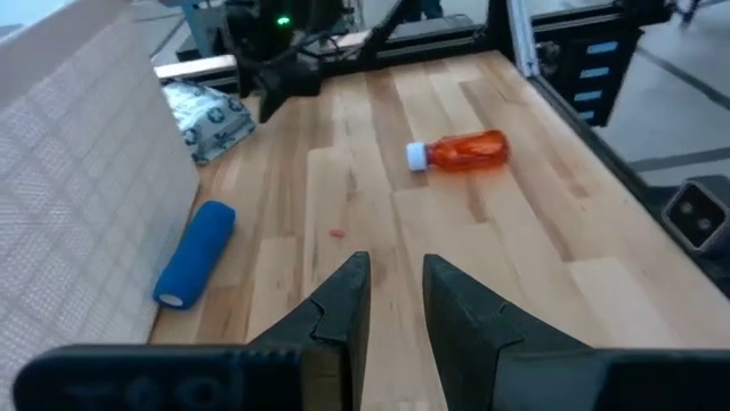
1. What are the camera-frame x, y, z coordinates of the red bottle, in m? The axes are x right, y up, z backward.
(0.119, 0.063, -0.399)
2. In the camera's frame, with x right, y up, z backward, what is the (x, y, z) position of the blue roll in m?
(-0.159, -0.058, -0.324)
